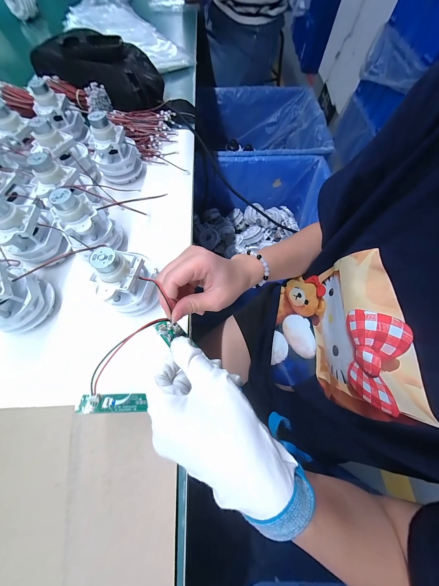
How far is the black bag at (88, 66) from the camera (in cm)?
40.6
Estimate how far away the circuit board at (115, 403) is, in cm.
18.4
